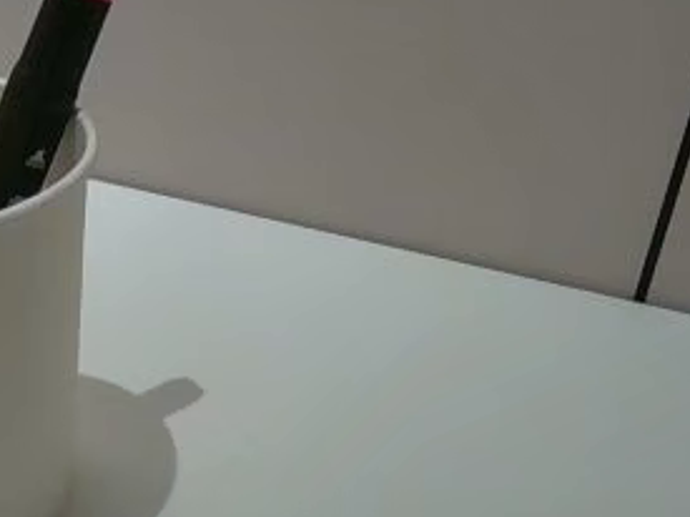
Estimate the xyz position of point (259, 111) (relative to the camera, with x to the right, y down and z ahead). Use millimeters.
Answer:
(-37, -62, 423)

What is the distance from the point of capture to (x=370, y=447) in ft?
1.106

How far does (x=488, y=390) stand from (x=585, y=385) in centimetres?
3.7

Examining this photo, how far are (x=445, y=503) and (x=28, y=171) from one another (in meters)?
0.168

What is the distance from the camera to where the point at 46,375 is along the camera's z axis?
0.838 ft

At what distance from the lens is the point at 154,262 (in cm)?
41.5

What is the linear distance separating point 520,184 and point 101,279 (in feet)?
0.575

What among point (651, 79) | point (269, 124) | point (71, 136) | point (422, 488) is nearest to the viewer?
point (71, 136)

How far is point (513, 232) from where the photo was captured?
419mm

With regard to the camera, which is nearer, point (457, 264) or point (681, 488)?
point (681, 488)

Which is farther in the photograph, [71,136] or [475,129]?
[475,129]

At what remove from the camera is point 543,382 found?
1.217 feet

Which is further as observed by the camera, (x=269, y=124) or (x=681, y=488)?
(x=269, y=124)

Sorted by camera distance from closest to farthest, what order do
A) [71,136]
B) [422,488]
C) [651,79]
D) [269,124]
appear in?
[71,136]
[422,488]
[651,79]
[269,124]

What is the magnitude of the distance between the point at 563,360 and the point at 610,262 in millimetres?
55

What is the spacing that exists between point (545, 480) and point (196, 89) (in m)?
0.218

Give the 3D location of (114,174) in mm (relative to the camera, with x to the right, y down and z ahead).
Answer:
(-109, -40, 461)

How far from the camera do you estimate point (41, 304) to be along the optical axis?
0.239 meters

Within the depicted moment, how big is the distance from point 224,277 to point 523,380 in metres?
0.128

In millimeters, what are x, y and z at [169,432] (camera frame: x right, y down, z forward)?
(-60, 60, 334)

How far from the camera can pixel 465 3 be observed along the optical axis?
0.375 meters

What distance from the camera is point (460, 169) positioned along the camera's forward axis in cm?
41.0

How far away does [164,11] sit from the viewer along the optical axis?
1.351 feet
